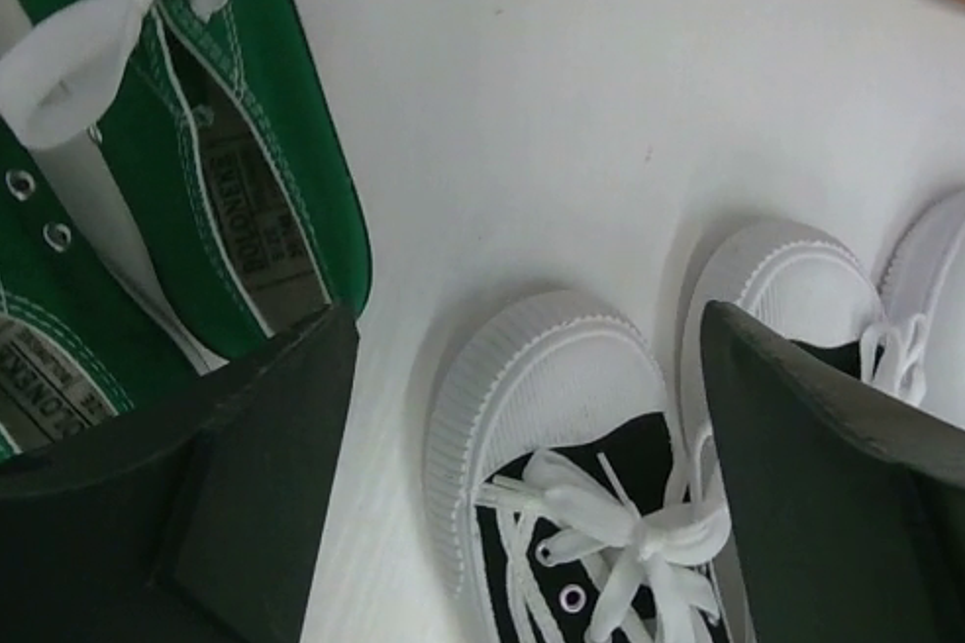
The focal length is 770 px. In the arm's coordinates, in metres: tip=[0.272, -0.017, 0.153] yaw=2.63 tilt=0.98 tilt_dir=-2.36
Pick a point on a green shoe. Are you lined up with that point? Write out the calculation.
Green shoe: at (285, 247)
Where the gripper would land if lowered straight down: (384, 299)
Gap right in the image ≈ -0.037 m
Gap up in the image ≈ 0.018 m
Image right, in the arm's axes = (cos(yaw), sin(yaw)) = (cos(2.63), sin(2.63)) = (-0.872, 0.490)
Image up, in the arm's axes = (-sin(yaw), cos(yaw)) = (-0.490, -0.872)
Move = gap right × image right + gap up × image up = -0.037 × (-0.872, 0.490) + 0.018 × (-0.490, -0.872) = (0.023, -0.034) m
Target = tip + move = (0.272, -0.017) + (0.023, -0.034) = (0.295, -0.051) m
Distance to move = √(0.023² + (-0.034)²) = 0.041 m
Lined up (within 0.02 m)? 0.041 ≥ 0.02, so no
